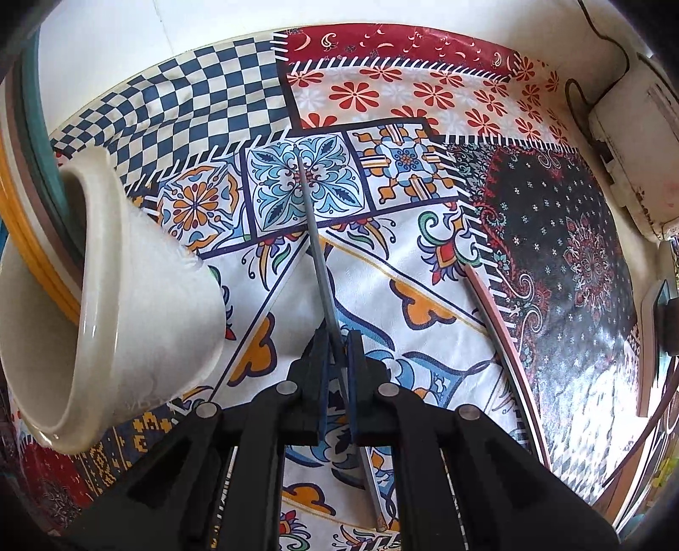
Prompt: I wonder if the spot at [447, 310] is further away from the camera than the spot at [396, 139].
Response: No.

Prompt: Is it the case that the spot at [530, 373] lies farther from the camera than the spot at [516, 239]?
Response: No.

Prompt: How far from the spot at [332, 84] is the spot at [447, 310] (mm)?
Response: approx 187 millimeters

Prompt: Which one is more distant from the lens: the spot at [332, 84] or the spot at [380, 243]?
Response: That would be the spot at [332, 84].

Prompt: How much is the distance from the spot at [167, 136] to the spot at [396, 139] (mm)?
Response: About 169 millimeters, straight-line.

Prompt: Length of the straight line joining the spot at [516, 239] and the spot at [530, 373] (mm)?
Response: They're about 94 millimeters apart.

